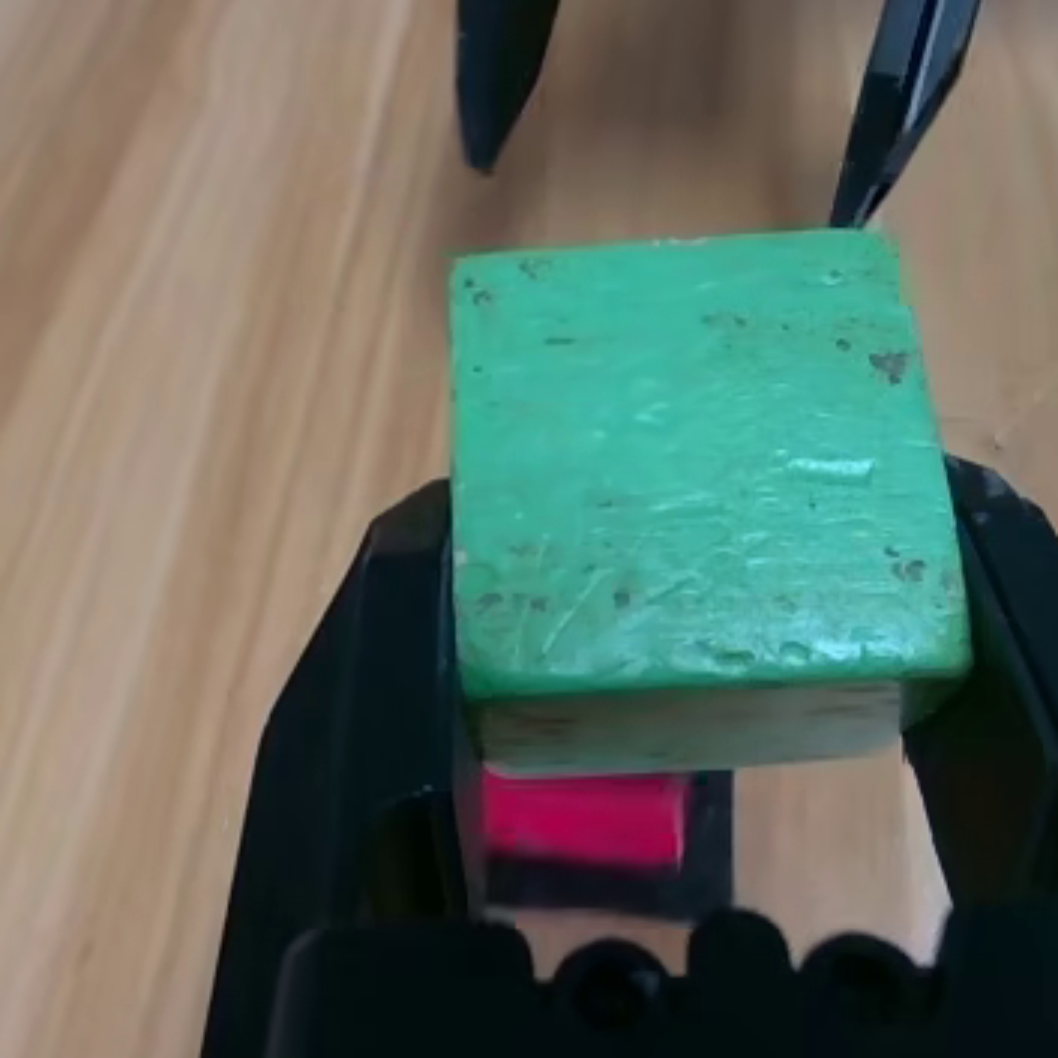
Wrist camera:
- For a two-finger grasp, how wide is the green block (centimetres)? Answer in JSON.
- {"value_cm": 4}
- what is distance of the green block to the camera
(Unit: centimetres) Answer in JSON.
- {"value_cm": 10}
